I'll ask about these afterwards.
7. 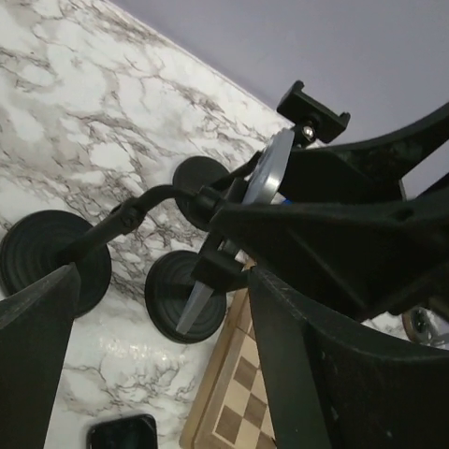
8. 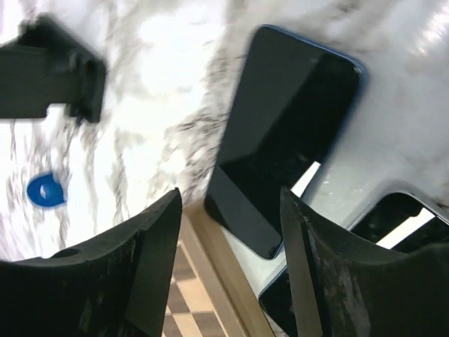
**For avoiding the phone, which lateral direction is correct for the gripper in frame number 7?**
Right.

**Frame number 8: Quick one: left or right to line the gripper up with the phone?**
Right.

